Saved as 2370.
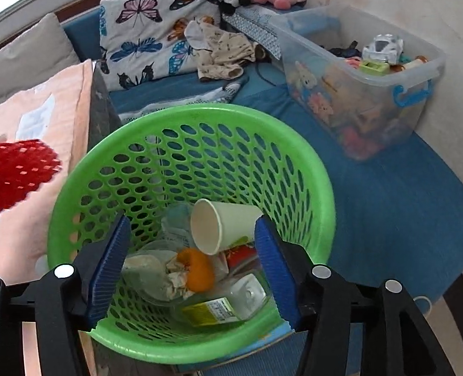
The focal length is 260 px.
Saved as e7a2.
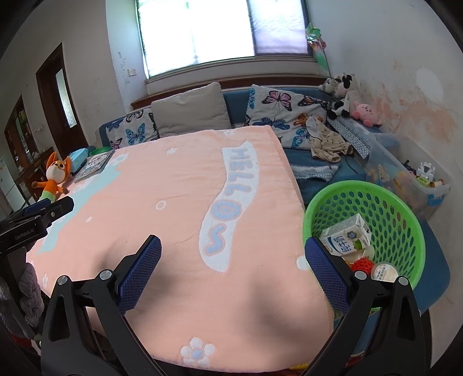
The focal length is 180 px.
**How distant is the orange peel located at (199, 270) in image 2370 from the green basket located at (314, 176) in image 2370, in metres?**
0.18

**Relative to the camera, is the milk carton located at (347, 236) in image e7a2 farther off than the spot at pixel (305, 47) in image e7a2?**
no

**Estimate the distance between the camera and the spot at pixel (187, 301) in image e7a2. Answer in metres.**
0.20

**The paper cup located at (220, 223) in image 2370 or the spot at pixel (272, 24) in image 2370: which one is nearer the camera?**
paper cup located at (220, 223) in image 2370

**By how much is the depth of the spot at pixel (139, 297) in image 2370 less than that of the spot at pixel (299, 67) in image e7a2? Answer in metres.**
1.28

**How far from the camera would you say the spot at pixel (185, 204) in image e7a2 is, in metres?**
0.35

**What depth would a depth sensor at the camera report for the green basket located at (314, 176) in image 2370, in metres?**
0.22

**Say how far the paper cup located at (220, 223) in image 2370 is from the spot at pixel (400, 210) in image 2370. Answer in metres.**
0.43

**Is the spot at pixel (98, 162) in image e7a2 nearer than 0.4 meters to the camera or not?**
no

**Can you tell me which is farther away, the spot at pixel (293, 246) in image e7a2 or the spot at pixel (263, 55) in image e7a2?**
spot at pixel (263, 55) in image e7a2

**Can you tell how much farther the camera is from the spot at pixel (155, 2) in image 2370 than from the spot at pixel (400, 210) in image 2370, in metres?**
0.45

